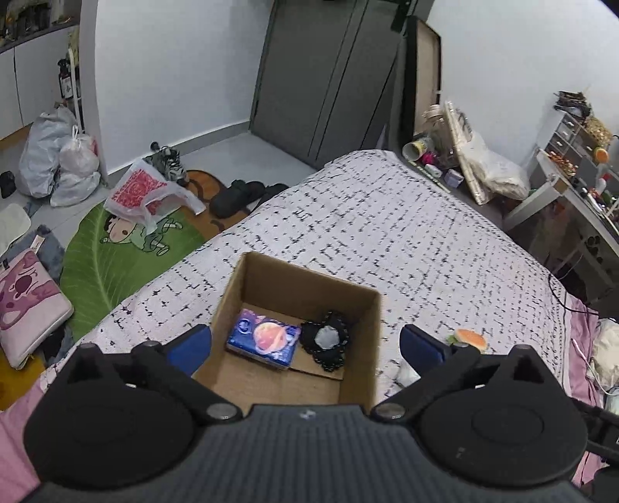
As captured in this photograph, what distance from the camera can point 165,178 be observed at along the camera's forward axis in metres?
1.090

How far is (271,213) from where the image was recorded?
0.472 m

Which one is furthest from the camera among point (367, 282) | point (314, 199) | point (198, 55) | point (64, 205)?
point (198, 55)

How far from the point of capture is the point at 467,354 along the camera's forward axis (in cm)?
8.3

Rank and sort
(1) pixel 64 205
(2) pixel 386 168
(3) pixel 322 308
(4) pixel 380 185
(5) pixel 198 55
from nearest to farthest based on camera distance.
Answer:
(3) pixel 322 308 → (4) pixel 380 185 → (2) pixel 386 168 → (1) pixel 64 205 → (5) pixel 198 55

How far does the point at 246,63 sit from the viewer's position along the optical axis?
1237 mm

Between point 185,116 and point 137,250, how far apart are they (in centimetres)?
72.4

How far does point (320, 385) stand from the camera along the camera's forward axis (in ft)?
1.022

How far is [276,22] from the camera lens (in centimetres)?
111.9

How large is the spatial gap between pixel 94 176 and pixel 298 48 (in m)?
1.128

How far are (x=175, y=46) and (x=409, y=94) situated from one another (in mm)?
951

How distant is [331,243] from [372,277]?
0.086 metres

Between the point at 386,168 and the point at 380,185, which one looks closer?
the point at 380,185

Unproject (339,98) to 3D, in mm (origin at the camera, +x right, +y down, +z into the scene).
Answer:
(155, -756, 1208)

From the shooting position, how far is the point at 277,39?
118.0 centimetres

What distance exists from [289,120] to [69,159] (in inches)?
44.23

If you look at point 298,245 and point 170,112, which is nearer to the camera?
point 298,245

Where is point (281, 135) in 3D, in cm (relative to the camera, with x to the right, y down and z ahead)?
(-14.4, -69.2, 151.9)

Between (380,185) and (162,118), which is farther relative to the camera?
(162,118)

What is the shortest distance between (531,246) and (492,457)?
1.145 m

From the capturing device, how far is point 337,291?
310 millimetres

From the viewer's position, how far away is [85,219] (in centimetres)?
89.3

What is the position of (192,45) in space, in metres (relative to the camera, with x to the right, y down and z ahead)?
(-0.498, -0.922, 0.927)
